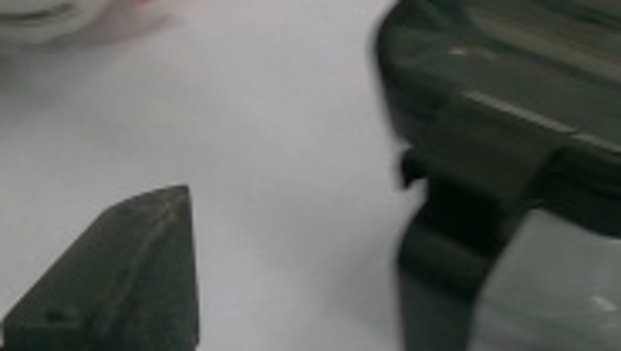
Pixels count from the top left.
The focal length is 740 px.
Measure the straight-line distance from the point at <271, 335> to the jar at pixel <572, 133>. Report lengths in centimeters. Just about 11.5 centimeters.
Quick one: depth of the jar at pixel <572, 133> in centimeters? 12.8 centimeters.
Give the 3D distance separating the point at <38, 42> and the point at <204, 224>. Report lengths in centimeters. About 10.8 centimeters, straight-line.
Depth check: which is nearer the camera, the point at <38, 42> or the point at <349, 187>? Closer: the point at <349, 187>
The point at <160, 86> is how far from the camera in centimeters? Depth: 28.2 centimeters.
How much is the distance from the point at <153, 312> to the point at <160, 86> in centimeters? Roughly 21.2 centimeters in a straight line.
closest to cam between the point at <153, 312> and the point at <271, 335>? Looks like the point at <153, 312>.
